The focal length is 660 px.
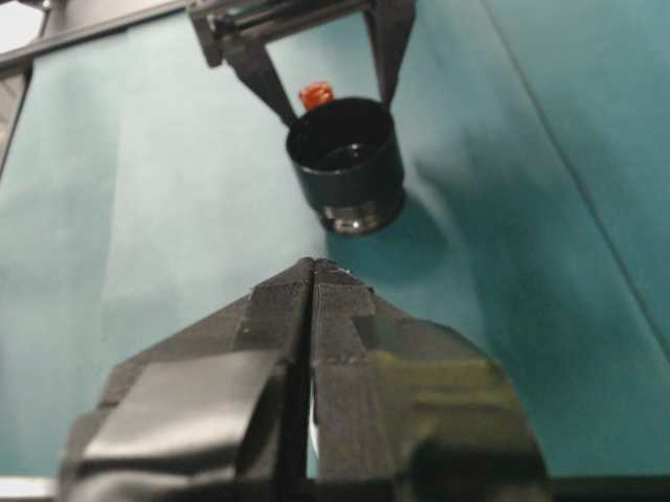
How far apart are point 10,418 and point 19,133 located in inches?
13.03

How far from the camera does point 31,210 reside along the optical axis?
0.552 m

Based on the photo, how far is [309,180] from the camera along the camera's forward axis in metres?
0.399

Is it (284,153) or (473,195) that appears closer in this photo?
(473,195)

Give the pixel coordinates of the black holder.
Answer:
(348, 163)

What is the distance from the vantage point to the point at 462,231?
43.2 cm

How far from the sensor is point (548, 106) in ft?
1.598

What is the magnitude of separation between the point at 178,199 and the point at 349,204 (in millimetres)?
173

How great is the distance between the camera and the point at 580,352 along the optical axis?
1.181 feet

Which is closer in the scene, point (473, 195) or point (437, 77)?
point (473, 195)

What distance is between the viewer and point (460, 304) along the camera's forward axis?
39.7 cm

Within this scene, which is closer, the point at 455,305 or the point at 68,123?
the point at 455,305

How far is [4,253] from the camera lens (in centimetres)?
52.5

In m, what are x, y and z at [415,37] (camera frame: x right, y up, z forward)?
(0.059, 0.218, 0.579)

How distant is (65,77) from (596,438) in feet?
2.039

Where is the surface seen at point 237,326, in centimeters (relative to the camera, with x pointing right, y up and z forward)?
(-1.4, -0.6, 8.6)

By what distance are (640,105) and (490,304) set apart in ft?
0.664

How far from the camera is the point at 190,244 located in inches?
19.03
